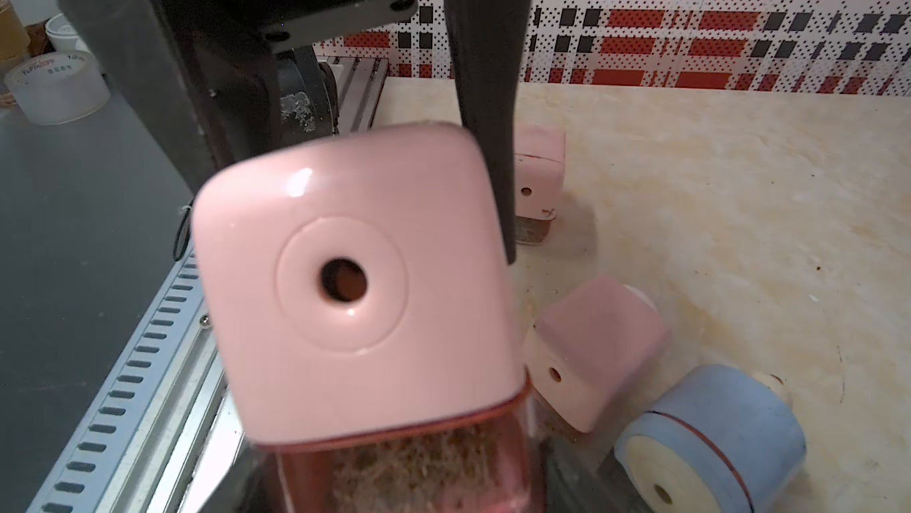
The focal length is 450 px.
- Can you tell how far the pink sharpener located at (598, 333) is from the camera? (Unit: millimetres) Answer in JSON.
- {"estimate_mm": 249}
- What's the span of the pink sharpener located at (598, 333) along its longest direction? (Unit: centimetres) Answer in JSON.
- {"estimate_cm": 8.1}
